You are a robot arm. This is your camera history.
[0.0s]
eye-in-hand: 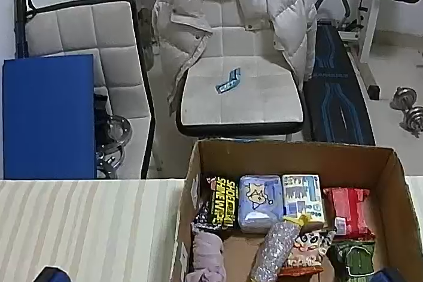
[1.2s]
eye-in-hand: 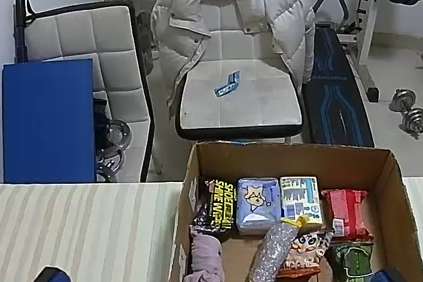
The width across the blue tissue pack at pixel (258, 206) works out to 7.3 cm.
